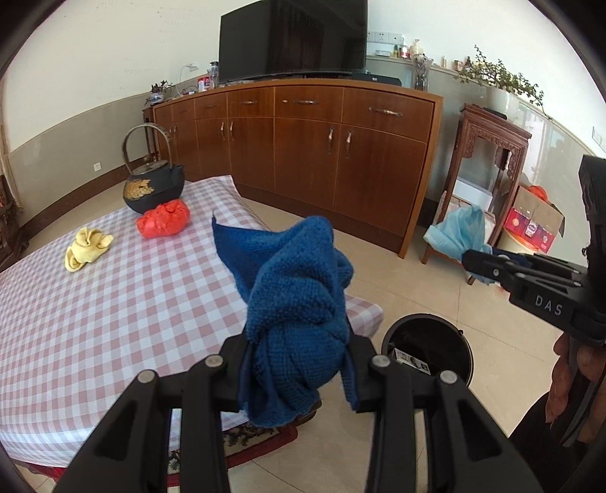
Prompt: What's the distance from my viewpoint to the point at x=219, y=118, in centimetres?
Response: The camera is 122.9 centimetres from the point at x=219, y=118.

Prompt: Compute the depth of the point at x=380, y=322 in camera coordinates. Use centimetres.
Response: The camera is 25.9 centimetres from the point at x=380, y=322.

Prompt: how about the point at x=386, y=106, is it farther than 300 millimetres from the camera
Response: Yes.

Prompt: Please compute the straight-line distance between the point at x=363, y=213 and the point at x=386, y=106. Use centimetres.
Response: It's about 51.6 centimetres.

